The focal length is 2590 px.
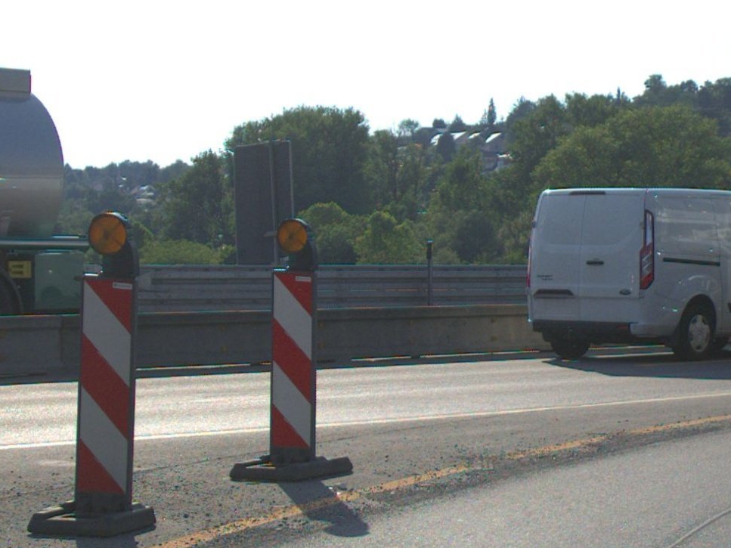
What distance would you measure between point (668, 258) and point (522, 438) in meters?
10.8

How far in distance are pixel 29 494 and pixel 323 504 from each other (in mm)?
1635

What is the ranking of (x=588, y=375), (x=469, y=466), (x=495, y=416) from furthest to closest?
(x=588, y=375)
(x=495, y=416)
(x=469, y=466)

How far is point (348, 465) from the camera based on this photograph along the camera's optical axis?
15.1 meters

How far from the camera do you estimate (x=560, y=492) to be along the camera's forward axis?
1452 cm

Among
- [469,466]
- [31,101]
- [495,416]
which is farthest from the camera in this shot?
[31,101]

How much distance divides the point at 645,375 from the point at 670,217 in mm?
2788

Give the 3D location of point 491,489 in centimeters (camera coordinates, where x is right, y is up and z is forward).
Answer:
(71, -121, 1468)

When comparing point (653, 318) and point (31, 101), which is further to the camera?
point (31, 101)

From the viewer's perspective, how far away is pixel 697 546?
12.2m

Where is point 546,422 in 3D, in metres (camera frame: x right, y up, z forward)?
(1.39, -1.13, 19.81)

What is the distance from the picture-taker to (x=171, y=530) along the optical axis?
40.6 ft

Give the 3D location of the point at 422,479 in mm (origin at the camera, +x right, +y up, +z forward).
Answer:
(340, -1206, 15290)

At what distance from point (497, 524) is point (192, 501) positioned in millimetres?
1809

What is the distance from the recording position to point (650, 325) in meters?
28.6

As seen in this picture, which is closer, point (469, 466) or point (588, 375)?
point (469, 466)

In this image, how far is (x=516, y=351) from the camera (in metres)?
30.7

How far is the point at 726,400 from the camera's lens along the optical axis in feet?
74.0

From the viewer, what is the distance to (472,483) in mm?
15019

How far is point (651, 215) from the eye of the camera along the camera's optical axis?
28.7m

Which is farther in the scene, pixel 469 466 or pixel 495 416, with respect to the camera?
pixel 495 416

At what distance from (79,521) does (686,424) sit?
847 centimetres

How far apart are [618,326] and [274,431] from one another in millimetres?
10413
